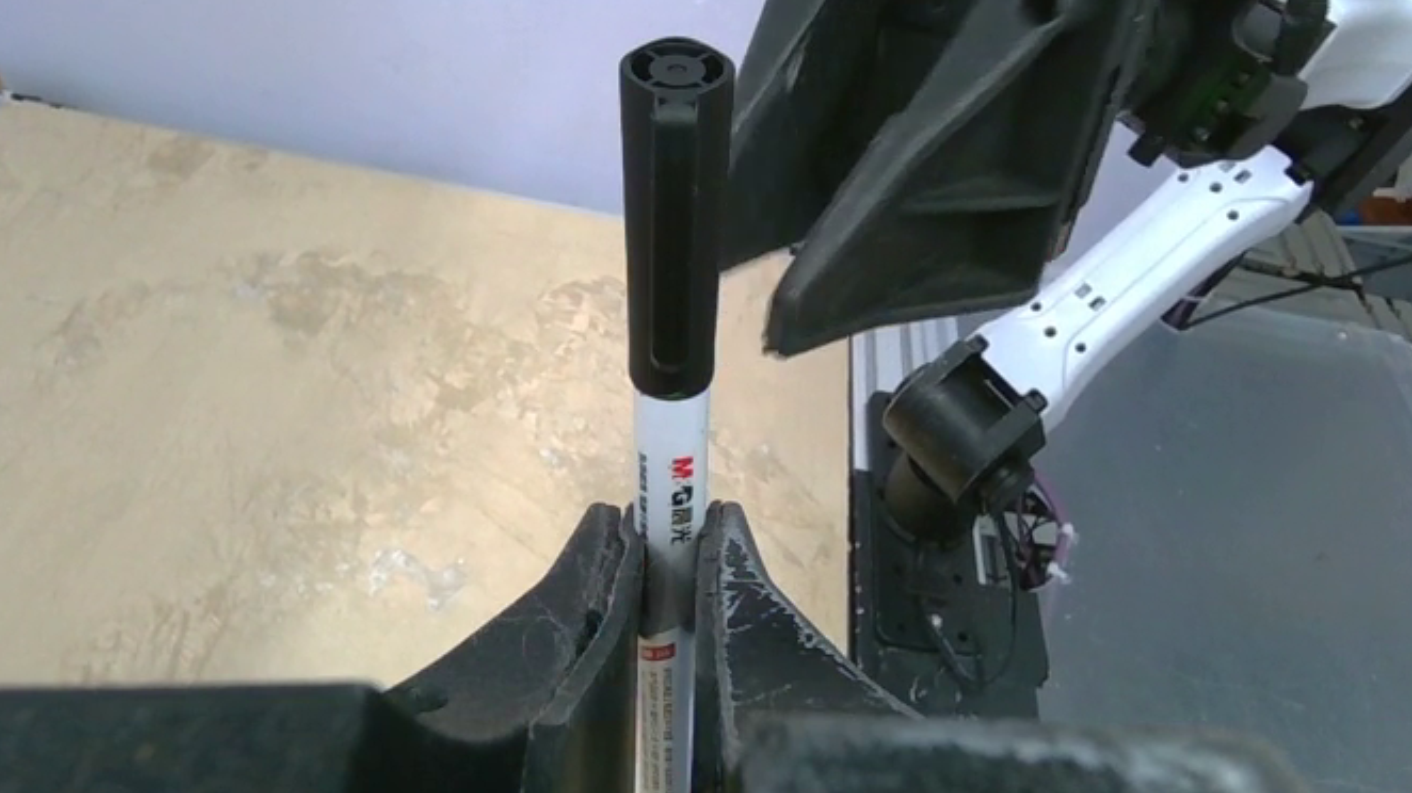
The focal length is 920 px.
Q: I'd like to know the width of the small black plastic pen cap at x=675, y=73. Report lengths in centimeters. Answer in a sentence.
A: The small black plastic pen cap at x=675, y=73 is roughly 1.1 cm across.
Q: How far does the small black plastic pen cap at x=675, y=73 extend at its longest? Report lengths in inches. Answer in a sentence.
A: Based on the photo, the length of the small black plastic pen cap at x=675, y=73 is estimated at 1.7 in.
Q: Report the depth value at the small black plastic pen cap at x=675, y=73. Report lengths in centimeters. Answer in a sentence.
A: The distance between the lens and the small black plastic pen cap at x=675, y=73 is 9.8 cm.
